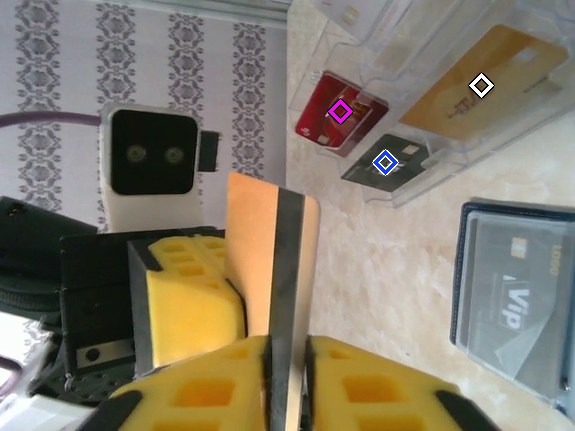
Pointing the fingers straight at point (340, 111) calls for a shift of 4.3 centimeters right and 2.7 centimeters up.
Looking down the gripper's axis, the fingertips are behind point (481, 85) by 13.9 centimeters.
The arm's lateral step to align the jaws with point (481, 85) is 10.8 centimeters right.
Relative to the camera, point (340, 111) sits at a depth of 28.6 centimeters.
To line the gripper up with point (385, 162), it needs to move 8.1 centimeters right.
